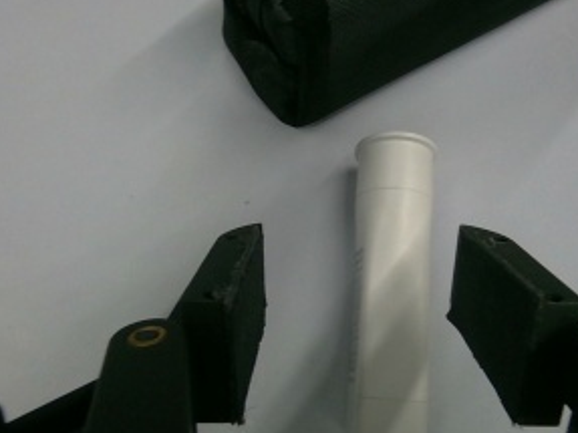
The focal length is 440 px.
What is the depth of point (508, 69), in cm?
17.8
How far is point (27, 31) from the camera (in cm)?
17.2
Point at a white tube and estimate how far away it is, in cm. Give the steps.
Pixel: (393, 291)
Edges: (360, 290), (430, 291)
Size in pixels = √((430 − 360)² + (291 − 290)²) = 70 px
True size ≈ 2.1 cm
Distance from the camera = focal length × true size / size in pixels = 440 × 2.1 / 70 = 13.2 cm
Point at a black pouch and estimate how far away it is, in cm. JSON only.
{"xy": [369, 37], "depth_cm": 13.0}
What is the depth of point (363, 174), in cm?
13.9
